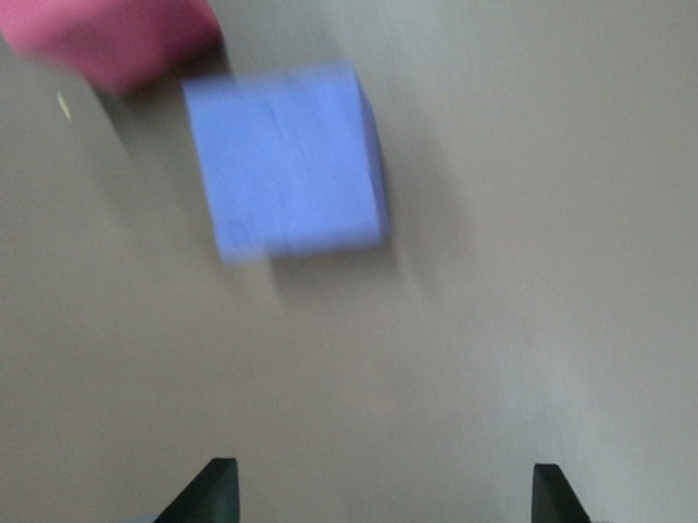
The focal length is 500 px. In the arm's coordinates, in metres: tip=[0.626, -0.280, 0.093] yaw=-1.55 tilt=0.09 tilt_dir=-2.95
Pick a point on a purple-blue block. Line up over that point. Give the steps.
Purple-blue block: at (286, 140)
Going straight down, the gripper lands at: (394, 386)
Error right in the picture: about -0.034 m
Error up in the picture: about 0.117 m
Picture right, in the arm's axes = (cos(yaw), sin(yaw)) = (cos(-1.55), sin(-1.55)) = (0.021, -1.000)
Picture up, in the arm's axes = (-sin(yaw), cos(yaw)) = (1.000, 0.021)
Move = error right * picture right + error up * picture up = -0.034 * (0.021, -1.000) + 0.117 * (1.000, 0.021) = (0.116, 0.036) m
New position = tip + move = (0.626, -0.280) + (0.116, 0.036) = (0.742, -0.244) m
Distance to move = sqrt(0.116^2 + 0.036^2) = 0.121 m
Lined up before moving (within 0.02 m)? 0.121 >= 0.02, so no
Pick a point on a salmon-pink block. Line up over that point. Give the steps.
Salmon-pink block: at (119, 35)
Going straight down, the gripper lands at: (394, 386)
Error right in the picture: about -0.105 m
Error up in the picture: about 0.162 m
Picture right, in the arm's axes = (cos(yaw), sin(yaw)) = (cos(-1.55), sin(-1.55)) = (0.021, -1.000)
Picture up, in the arm's axes = (-sin(yaw), cos(yaw)) = (1.000, 0.021)
Move = error right * picture right + error up * picture up = -0.105 * (0.021, -1.000) + 0.162 * (1.000, 0.021) = (0.160, 0.108) m
New position = tip + move = (0.626, -0.280) + (0.160, 0.108) = (0.786, -0.172) m
Distance to move = sqrt(0.160^2 + 0.108^2) = 0.193 m
Lined up before moving (within 0.02 m)? 0.193 >= 0.02, so no
